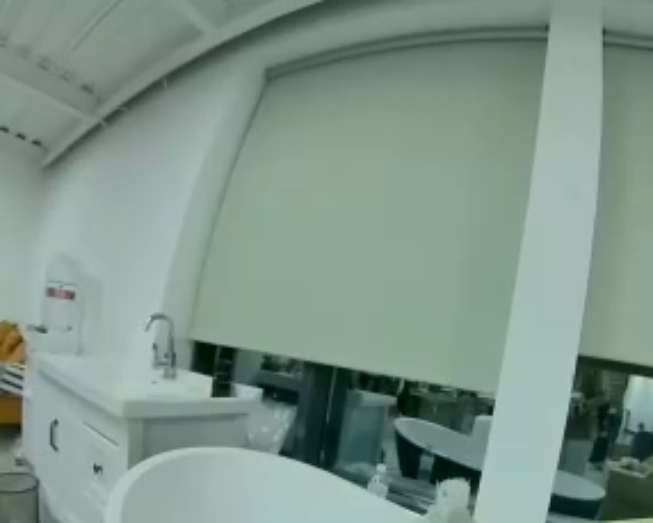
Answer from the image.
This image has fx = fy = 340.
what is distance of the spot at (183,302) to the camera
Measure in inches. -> Approximately 70.9 in
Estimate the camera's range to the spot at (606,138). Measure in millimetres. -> Approximately 1017 mm
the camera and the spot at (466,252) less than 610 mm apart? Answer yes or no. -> No
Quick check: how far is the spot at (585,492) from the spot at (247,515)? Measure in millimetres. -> Approximately 1141 mm
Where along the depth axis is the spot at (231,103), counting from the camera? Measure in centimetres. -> Approximately 204.9 cm
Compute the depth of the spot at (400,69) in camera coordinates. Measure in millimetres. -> Approximately 1643 mm
